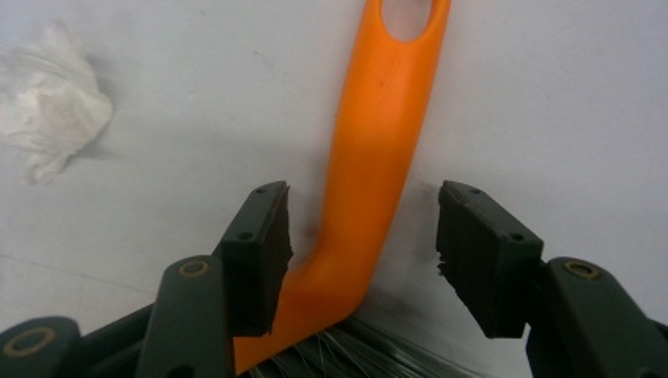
Relative to the camera, the grey bristles at pixel x=347, y=355 sits at a depth of 100 millimeters.
Relative to the camera, the surface at x=122, y=192 sits at a depth of 114 millimeters.
Relative to the camera, the brush at pixel x=378, y=142 sits at a depth of 95 millimeters.
Relative to the camera, the table at pixel x=550, y=95 sits at a depth of 107 millimeters.
Relative to the camera, the surface at x=81, y=353 sits at a depth of 53 millimeters.
Relative to the camera, the surface at x=111, y=117 sits at a depth of 111 millimeters.
From the viewpoint of this photo, the surface at x=309, y=355 is 100 millimeters away.
The depth of the surface at x=638, y=52 is 105 millimeters.
